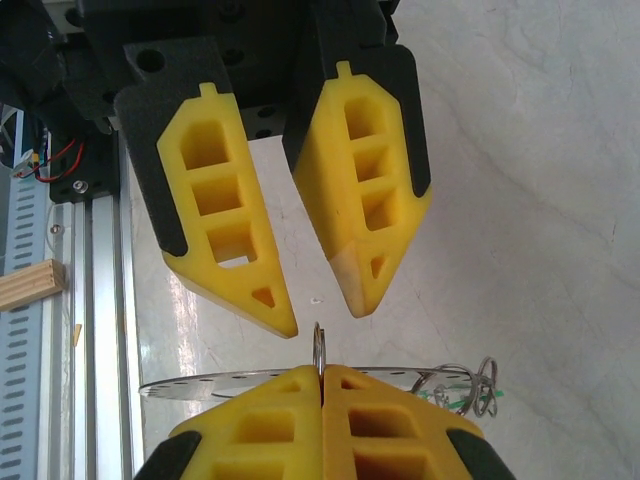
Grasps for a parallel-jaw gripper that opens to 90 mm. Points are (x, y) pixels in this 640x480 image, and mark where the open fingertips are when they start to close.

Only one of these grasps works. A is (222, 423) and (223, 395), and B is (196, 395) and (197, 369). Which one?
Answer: B

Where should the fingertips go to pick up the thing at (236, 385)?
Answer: [[200, 363], [200, 399]]

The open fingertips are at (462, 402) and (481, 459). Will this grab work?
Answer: No

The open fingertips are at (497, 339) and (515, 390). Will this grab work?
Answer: No

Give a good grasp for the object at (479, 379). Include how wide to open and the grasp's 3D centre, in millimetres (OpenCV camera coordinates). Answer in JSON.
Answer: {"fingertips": [[449, 348], [461, 407]], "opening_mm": 44, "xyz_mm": [110, 106, 306]}

